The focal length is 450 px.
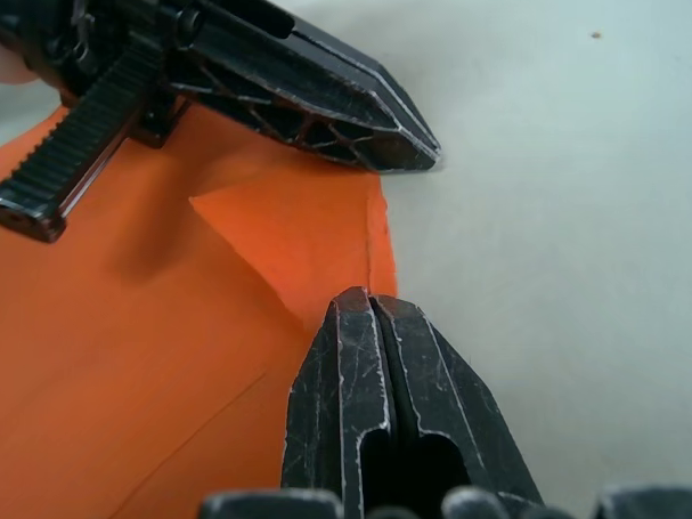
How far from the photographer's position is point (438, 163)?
0.417 feet

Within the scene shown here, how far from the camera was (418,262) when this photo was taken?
113 millimetres

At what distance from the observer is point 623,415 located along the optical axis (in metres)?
0.09

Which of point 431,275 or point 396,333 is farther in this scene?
point 431,275

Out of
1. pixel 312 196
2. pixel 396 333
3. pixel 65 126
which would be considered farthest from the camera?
pixel 312 196

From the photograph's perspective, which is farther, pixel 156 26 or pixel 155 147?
pixel 155 147

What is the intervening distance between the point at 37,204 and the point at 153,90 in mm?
40

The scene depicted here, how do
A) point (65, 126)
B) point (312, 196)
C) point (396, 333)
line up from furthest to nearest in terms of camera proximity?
point (312, 196)
point (65, 126)
point (396, 333)

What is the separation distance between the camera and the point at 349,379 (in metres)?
0.06

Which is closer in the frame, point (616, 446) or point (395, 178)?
point (616, 446)

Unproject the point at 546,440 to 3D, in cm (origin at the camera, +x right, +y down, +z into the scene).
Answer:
(4.0, 3.6, 8.8)

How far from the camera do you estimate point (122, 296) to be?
11.1cm

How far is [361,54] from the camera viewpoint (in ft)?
0.36

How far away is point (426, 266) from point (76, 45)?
9.9cm

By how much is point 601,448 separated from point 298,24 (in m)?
0.11

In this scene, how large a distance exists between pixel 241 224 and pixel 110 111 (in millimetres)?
40

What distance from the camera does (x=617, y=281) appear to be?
106 mm

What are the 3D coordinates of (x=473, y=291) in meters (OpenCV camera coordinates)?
(0.030, 0.008, 0.107)

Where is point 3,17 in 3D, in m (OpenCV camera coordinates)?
(-0.075, -0.053, 0.094)

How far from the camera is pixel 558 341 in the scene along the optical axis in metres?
0.10

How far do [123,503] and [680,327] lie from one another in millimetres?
124

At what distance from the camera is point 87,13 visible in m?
0.10
